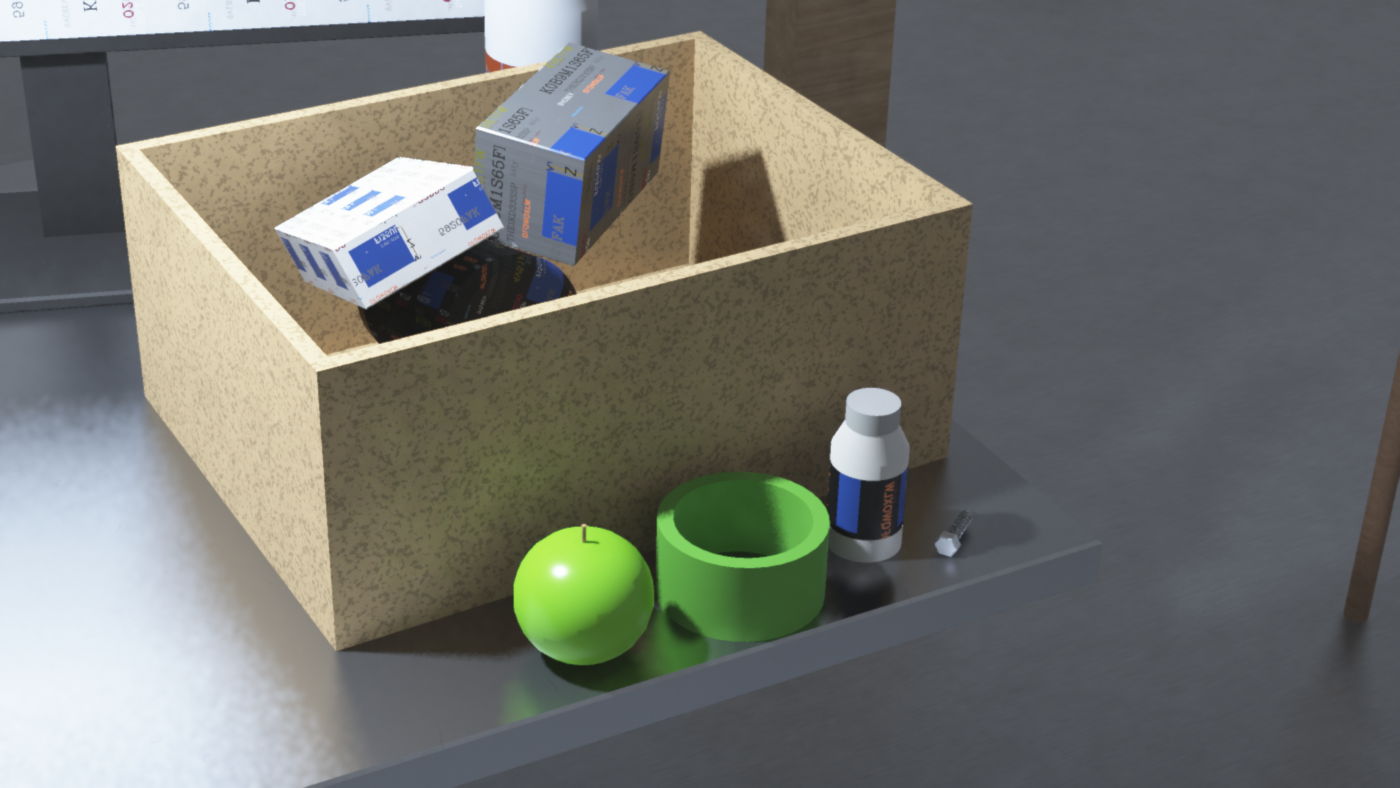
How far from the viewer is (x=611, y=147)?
1.30 m

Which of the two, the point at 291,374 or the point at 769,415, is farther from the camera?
the point at 769,415

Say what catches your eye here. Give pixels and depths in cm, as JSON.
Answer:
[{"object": "bottle", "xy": [868, 478], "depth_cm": 122.8}]

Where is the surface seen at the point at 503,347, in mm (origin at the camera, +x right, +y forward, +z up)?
(-100, 1140, 24)

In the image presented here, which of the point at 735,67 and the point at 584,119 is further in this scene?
the point at 735,67

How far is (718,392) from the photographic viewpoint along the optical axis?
48.51 inches

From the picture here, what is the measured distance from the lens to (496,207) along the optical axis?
1303 millimetres

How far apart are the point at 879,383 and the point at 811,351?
6.1 cm

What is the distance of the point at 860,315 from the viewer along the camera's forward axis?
1263mm

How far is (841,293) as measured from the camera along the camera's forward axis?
49.10 inches

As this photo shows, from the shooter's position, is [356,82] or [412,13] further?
[356,82]

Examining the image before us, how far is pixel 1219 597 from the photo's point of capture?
2573 mm

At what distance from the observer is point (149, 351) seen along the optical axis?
1.35 meters

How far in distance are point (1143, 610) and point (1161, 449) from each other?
0.36 meters

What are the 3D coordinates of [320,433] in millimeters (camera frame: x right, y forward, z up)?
(-188, 1105, -20)

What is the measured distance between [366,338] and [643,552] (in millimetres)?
293

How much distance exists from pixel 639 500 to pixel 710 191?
0.34 meters

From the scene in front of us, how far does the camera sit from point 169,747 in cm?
110.2
